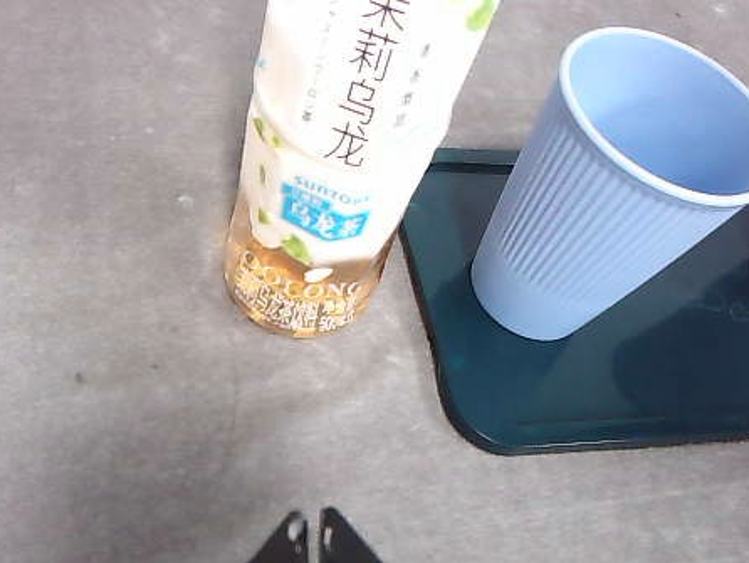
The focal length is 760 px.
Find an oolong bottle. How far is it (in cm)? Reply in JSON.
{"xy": [345, 133], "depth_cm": 22.4}
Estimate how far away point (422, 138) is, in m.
0.237
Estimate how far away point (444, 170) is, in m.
0.393
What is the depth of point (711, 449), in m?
0.344
